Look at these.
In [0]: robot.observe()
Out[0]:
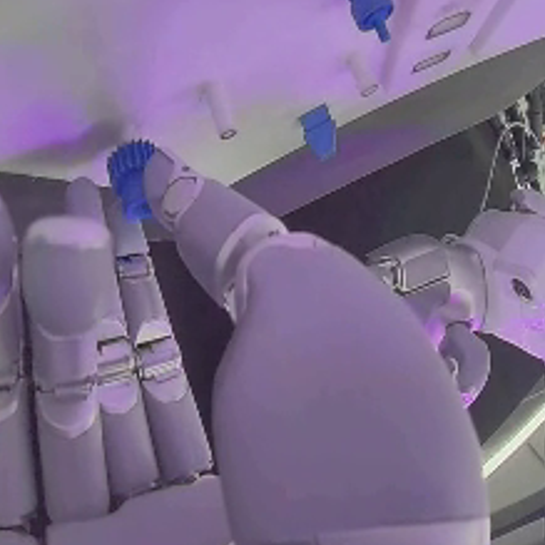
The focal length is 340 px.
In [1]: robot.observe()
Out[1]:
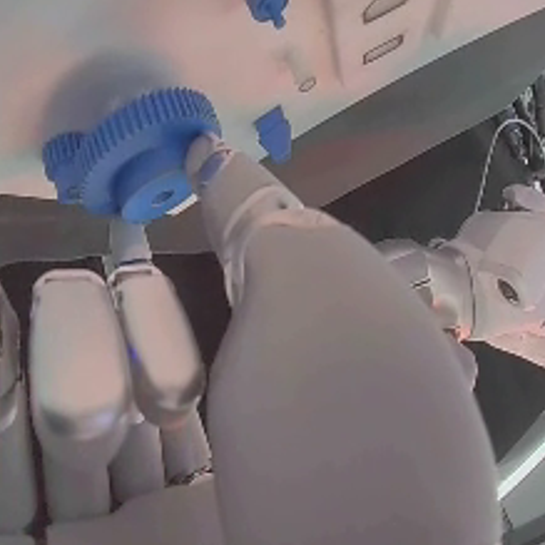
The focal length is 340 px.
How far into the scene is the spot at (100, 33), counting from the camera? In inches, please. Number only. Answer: 3.6
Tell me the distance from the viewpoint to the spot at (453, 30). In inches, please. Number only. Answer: 7.3
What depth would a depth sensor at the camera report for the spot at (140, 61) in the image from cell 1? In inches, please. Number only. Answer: 4.5
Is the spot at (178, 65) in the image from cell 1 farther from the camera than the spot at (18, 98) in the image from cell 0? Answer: yep
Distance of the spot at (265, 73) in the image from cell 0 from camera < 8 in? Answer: yep
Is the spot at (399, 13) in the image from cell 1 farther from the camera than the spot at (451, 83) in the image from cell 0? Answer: nope
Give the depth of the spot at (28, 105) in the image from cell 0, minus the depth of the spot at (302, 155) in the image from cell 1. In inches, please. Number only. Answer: -9.1
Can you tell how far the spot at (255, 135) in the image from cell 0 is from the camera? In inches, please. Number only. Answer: 8.4
